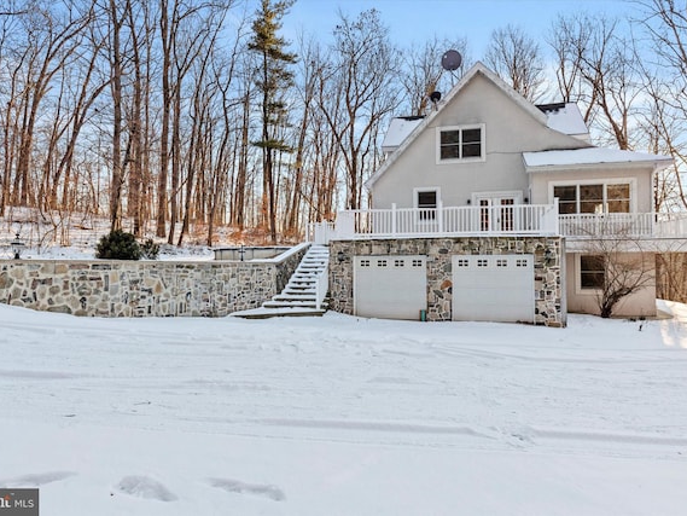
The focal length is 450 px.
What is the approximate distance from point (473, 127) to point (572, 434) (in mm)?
12759

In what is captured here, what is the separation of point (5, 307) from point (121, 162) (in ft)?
32.9

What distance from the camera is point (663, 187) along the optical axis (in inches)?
895

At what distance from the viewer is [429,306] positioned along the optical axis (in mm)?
12330

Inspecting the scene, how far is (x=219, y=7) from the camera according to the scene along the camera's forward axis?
2151 centimetres

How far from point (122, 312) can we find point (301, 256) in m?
6.23

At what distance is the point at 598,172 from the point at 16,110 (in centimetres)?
2237

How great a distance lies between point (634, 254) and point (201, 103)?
20502 mm

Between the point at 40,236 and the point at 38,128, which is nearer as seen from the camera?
the point at 40,236

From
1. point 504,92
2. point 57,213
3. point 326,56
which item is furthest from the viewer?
point 326,56

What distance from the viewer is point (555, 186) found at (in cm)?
1389

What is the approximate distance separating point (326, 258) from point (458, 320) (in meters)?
5.00

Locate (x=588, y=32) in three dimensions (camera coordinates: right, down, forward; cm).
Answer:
(1250, -1152, 2283)

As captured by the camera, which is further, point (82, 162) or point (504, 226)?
point (82, 162)

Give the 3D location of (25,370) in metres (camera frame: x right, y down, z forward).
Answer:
(-4.14, 1.46, 5.80)

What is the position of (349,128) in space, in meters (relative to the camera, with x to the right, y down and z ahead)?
(0.36, -7.65, 26.46)

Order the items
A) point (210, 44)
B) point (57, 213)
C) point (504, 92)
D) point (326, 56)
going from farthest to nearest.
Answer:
point (326, 56) > point (210, 44) > point (57, 213) > point (504, 92)

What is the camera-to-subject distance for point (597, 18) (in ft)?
73.7

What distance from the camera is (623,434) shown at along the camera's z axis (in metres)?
4.06

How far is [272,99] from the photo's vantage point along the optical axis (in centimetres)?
2177

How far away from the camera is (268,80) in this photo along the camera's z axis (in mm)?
21595

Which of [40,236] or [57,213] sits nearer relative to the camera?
[40,236]

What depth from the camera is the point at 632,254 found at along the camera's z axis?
13168 mm
